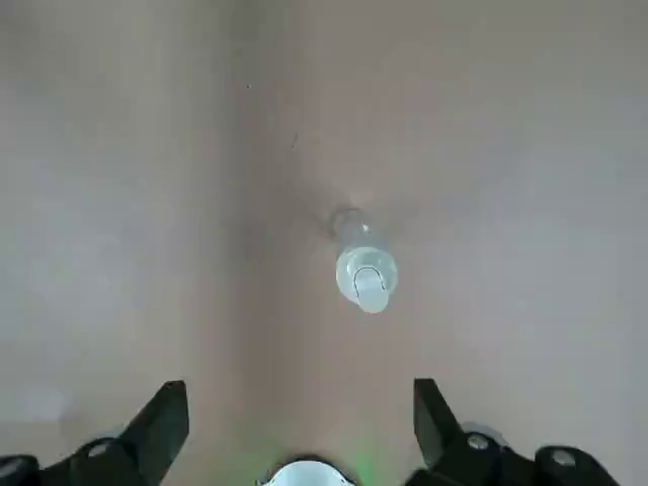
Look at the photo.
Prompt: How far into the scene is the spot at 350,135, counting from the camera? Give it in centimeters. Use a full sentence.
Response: Measured from the camera, the spot at 350,135 is 56.6 centimeters away.

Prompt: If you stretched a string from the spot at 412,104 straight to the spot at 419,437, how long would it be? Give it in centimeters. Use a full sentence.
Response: The straight-line distance between the spot at 412,104 and the spot at 419,437 is 51.0 centimeters.

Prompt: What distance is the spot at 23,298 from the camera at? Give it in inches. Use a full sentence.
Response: The spot at 23,298 appears at a camera distance of 25.2 inches.

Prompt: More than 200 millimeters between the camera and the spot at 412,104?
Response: yes

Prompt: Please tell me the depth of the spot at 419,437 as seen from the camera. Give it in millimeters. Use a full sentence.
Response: The spot at 419,437 is at a depth of 125 millimeters.

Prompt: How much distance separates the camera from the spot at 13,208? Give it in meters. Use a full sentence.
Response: The spot at 13,208 has a depth from the camera of 0.603 meters.

